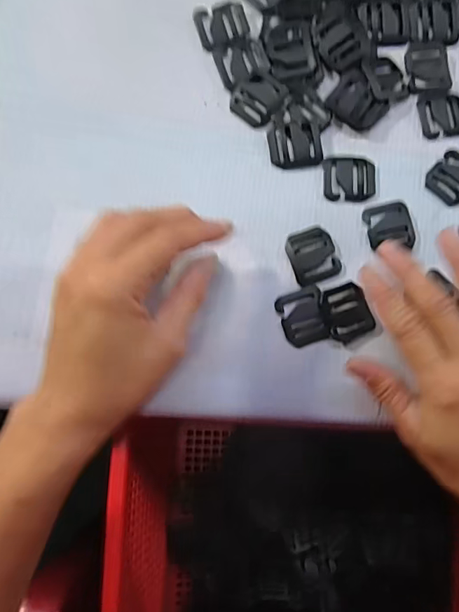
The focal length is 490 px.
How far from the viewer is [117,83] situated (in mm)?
353

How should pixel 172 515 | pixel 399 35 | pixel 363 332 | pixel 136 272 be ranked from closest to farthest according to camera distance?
pixel 136 272, pixel 363 332, pixel 399 35, pixel 172 515

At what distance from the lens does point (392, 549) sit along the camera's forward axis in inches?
15.51

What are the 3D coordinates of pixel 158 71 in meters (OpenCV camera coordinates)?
(-0.045, -0.159, 0.352)

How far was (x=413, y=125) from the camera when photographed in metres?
0.33

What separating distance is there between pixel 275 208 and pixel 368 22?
0.15 meters

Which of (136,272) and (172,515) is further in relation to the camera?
(172,515)

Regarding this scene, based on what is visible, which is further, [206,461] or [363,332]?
[206,461]

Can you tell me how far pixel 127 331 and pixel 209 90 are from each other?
191 millimetres

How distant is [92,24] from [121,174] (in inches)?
4.29

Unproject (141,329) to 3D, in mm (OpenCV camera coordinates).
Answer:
(-42, 12, 250)

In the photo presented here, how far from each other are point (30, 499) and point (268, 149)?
0.25m

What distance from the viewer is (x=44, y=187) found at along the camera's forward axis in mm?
343

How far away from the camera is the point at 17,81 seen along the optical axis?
35.9cm

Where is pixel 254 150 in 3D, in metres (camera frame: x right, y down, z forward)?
(0.019, -0.103, 0.334)

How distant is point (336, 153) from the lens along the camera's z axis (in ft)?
1.07

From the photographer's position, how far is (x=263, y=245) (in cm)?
32.2

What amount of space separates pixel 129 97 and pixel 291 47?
11.6 cm

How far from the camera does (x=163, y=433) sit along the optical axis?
1.419ft

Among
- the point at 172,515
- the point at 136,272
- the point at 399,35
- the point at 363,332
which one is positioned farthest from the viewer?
the point at 172,515

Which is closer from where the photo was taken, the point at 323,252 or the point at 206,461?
the point at 323,252

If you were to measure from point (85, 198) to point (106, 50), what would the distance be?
4.13 inches

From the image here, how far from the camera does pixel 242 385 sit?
307 mm
